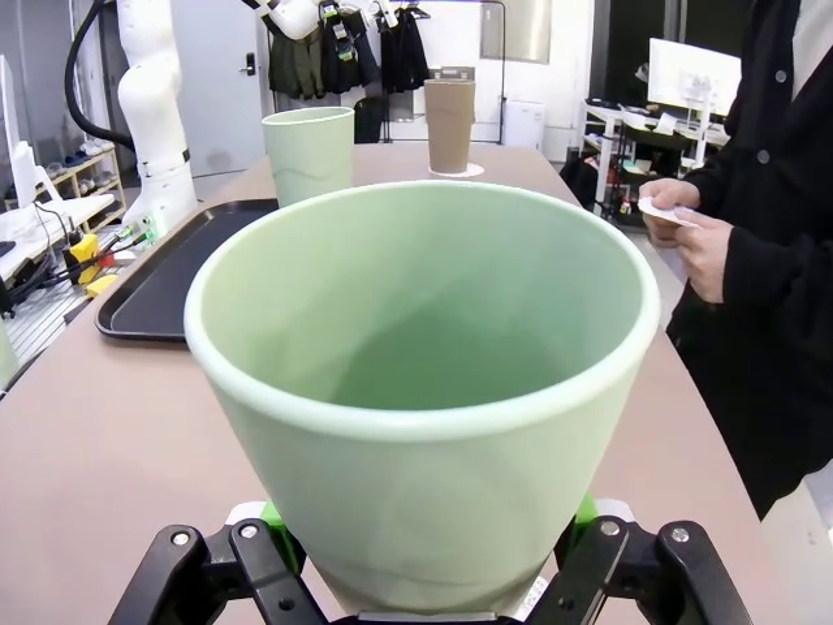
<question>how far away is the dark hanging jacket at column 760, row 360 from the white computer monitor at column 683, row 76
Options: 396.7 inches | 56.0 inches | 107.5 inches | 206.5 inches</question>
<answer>107.5 inches</answer>
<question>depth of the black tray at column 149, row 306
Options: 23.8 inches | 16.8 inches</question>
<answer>16.8 inches</answer>
